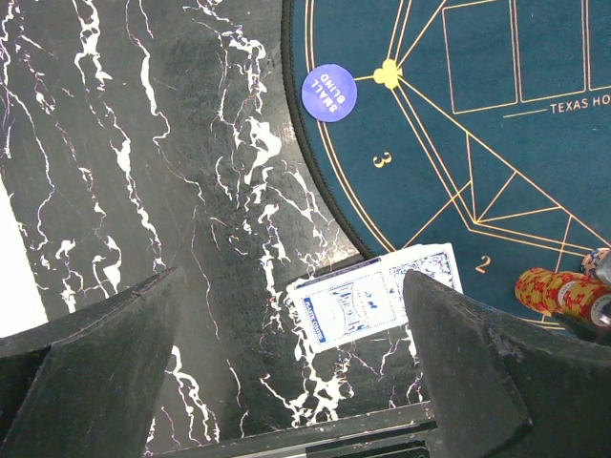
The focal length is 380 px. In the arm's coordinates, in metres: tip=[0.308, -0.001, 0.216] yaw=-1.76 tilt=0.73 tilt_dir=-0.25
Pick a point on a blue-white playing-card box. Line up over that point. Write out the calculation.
Blue-white playing-card box: at (345, 305)
Where the gripper would land: (283, 219)
Offset right in the picture ≈ 0.055 m
Offset up in the picture ≈ -0.077 m
Picture right, in the arm's axes = (cos(yaw), sin(yaw)) = (cos(-1.76), sin(-1.76)) = (-0.188, -0.982)
Picture up, in the arm's axes = (-sin(yaw), cos(yaw)) = (0.982, -0.188)
Move = offset right * picture right + offset up * picture up = 0.055 * (-0.188, -0.982) + (-0.077) * (0.982, -0.188) = (-0.086, -0.040) m
Goal = tip + move = (0.308, -0.001) + (-0.086, -0.040) = (0.222, -0.041) m
Length of the move = sqrt((-0.086)^2 + (-0.040)^2) = 0.095 m
Lined up already (within 0.02 m)? 0.095 >= 0.02, so no
